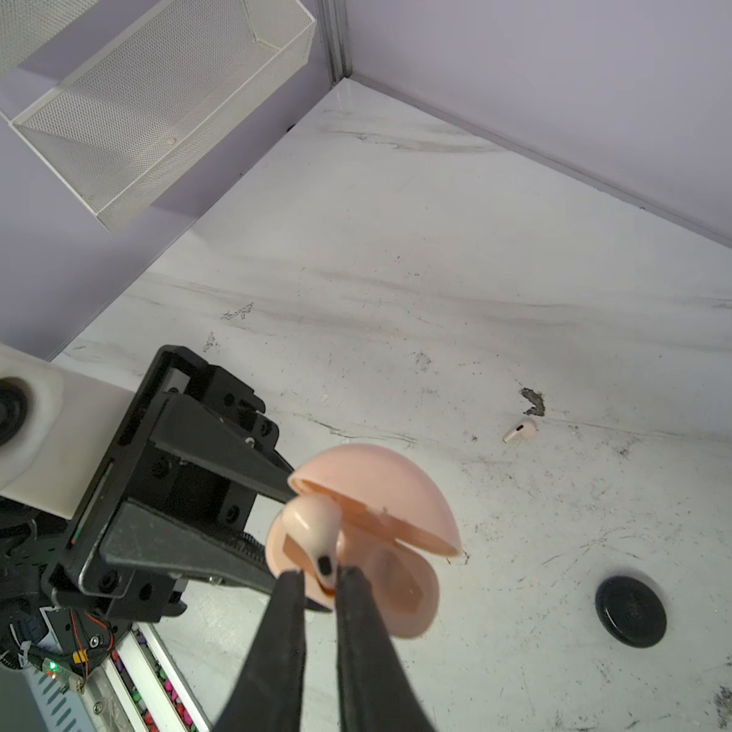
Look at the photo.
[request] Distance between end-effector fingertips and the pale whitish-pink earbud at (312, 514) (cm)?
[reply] Around 1.8 centimetres, I'd say.
